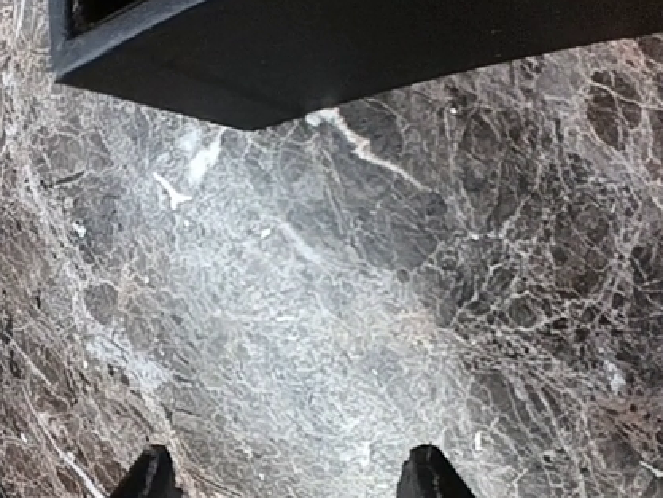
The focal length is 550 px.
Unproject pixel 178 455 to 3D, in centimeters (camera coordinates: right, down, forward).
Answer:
(-5.3, 7.2, 17.5)

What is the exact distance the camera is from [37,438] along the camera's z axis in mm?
204

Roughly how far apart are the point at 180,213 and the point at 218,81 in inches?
2.64

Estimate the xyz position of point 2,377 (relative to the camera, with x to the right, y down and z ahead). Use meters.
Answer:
(-0.149, 0.057, 0.211)

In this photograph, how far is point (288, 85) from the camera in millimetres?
125

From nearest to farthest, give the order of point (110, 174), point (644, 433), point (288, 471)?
1. point (644, 433)
2. point (288, 471)
3. point (110, 174)

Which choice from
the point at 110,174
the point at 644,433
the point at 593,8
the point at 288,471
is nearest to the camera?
the point at 593,8

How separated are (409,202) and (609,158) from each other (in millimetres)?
54

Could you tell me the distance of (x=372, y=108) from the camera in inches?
5.75

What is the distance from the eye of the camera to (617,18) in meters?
0.11

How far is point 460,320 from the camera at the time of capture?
5.49 inches

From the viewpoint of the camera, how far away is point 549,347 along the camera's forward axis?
13.1 cm

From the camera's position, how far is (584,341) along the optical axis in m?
0.13

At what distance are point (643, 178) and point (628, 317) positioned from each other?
0.113 ft

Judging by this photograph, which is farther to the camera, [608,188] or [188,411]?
[188,411]

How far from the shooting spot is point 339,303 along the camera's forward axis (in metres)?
0.15

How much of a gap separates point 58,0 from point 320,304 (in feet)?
0.34

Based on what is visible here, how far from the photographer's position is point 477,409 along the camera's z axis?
0.14 m

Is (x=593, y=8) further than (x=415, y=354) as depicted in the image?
No

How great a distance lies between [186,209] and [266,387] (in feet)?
0.20

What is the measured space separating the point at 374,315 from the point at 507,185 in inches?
1.97

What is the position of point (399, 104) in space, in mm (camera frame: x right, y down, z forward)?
(19, -39, 143)

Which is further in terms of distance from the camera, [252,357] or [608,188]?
[252,357]
